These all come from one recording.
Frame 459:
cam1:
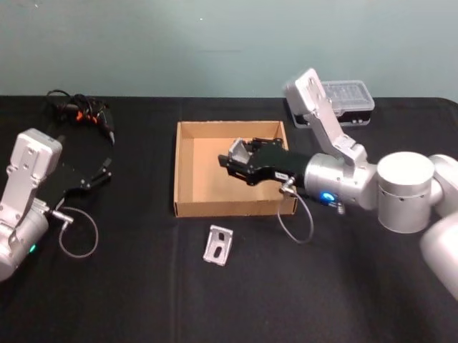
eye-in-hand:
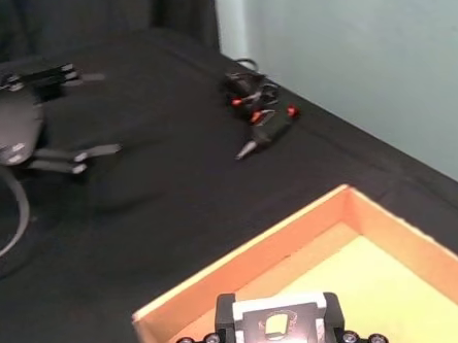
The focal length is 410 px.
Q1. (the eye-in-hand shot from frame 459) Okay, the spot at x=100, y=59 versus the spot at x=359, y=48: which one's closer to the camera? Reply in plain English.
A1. Of the two, the spot at x=100, y=59 and the spot at x=359, y=48, the one nearest the camera is the spot at x=100, y=59.

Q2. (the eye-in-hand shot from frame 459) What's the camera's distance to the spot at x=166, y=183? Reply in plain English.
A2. The spot at x=166, y=183 appears at a camera distance of 0.420m.

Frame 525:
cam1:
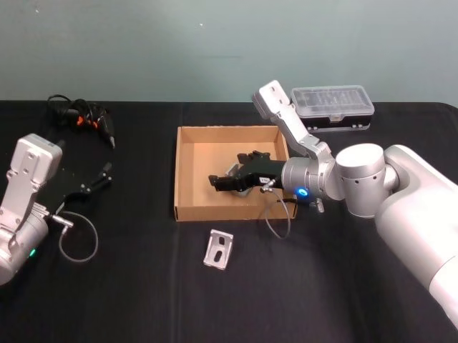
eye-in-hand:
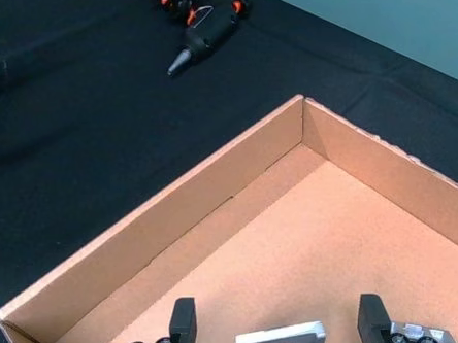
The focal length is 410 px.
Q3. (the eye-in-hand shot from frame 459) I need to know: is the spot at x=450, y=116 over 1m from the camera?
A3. No.

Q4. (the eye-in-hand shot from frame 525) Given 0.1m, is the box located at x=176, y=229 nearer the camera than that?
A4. No.

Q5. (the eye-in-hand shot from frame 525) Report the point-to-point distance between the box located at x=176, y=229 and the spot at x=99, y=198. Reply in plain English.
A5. The 3D distance between the box located at x=176, y=229 and the spot at x=99, y=198 comes to 0.067m.

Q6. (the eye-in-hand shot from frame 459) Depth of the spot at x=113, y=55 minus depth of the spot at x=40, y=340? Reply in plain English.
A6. The depth of the spot at x=113, y=55 exceeds that of the spot at x=40, y=340 by 0.386m.

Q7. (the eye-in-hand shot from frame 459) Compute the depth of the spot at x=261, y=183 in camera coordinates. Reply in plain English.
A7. The z-distance from the camera to the spot at x=261, y=183 is 0.416m.

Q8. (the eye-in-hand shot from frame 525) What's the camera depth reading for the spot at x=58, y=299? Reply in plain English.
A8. The range from the camera to the spot at x=58, y=299 is 0.198m.

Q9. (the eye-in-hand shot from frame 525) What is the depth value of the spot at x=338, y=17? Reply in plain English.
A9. The camera sees the spot at x=338, y=17 at a depth of 0.724m.

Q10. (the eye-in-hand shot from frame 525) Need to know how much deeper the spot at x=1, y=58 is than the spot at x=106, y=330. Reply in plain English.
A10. Taking the spot at x=106, y=330 as the reference, the spot at x=1, y=58 is farther away by 0.176m.

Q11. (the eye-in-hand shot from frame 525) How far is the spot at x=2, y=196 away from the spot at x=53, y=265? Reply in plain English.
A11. distance from the spot at x=2, y=196 to the spot at x=53, y=265 is roughly 0.072m

